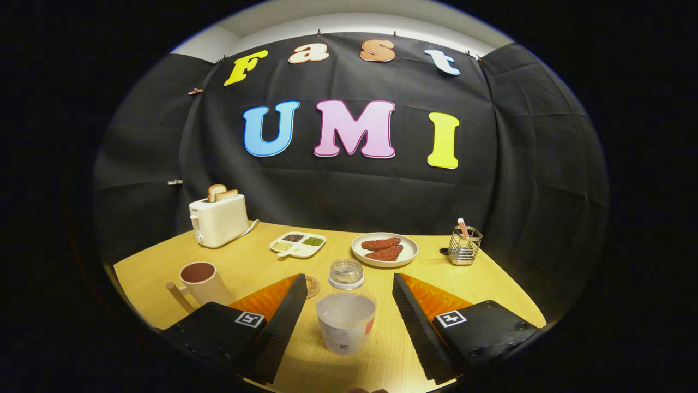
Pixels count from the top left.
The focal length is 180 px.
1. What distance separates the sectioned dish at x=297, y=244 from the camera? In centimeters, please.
Roughly 51 centimeters.
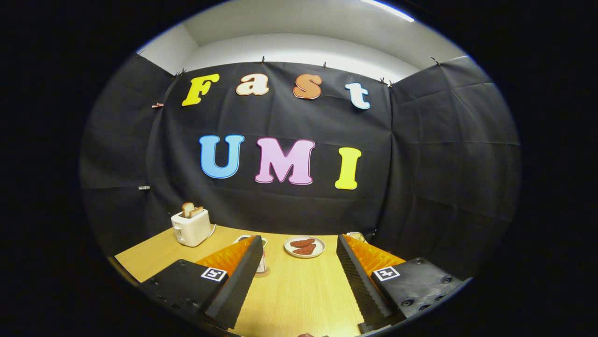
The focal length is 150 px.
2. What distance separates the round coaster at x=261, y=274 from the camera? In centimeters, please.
Roughly 42 centimeters.
